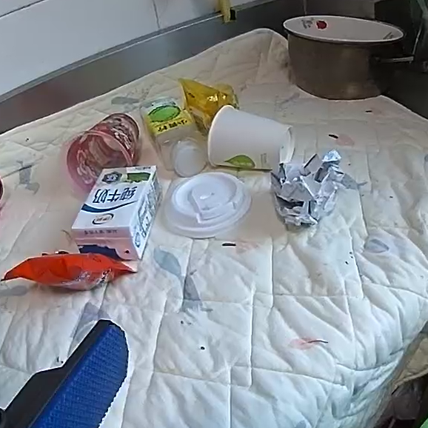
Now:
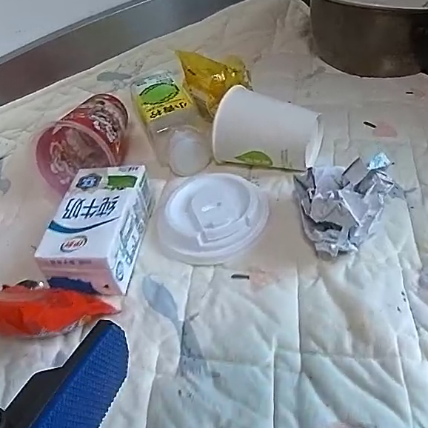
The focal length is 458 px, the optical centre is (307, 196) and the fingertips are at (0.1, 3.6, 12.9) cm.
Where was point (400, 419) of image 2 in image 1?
[346, 337]
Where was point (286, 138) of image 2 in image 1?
[265, 144]
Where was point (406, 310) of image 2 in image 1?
[352, 264]
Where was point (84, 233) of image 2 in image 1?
[111, 211]
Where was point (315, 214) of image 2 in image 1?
[283, 194]
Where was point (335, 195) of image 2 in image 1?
[297, 179]
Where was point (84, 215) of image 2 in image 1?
[109, 200]
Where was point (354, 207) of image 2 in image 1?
[311, 187]
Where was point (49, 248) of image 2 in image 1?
[83, 222]
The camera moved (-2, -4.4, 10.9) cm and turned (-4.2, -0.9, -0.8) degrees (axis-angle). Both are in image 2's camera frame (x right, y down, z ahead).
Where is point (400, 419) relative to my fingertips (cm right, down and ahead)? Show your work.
Match in image 1: (346, 337)
Lens distortion: too large to triangulate
Depth ~ 23.7 cm
Right of the camera ~ 5.4 cm
Down from the camera ~ 12.8 cm
From the fingertips = (right, down, depth) - fingertips = (5.4, 12.8, 23.7) - (0.1, 3.6, 12.9) = (5.3, 9.2, 10.8) cm
Would the fingertips close on that exact spot? no
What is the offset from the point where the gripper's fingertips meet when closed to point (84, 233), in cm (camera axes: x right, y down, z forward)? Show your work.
Match in image 1: (111, 211)
Lens distortion: significant, but it mostly cancels in the depth
With the camera's turn undone = (111, 211) rotated by (4.2, 0.9, 0.8) degrees = (119, 175)
Shift in y = 175 - 233 = -58 px
Pixels from centre = 175 - 196 = -21 px
Depth = (focal length * move down - pixels from centre * move ahead) / shift = (458 * (-4.4) - (-21) * 10.9) / (-58) = (-2015.2 - (-228.9)) / (-58) = -1786.3 / (-58) = 30.8 cm
Right of the camera ~ -16.3 cm
Down from the camera ~ 2.8 cm
From the fingertips = (right, down, depth) - fingertips = (-16.3, 2.8, 30.8) - (0.1, 3.6, 12.9) = (-16.4, -0.8, 17.9) cm
Would the fingertips close on that exact spot? no
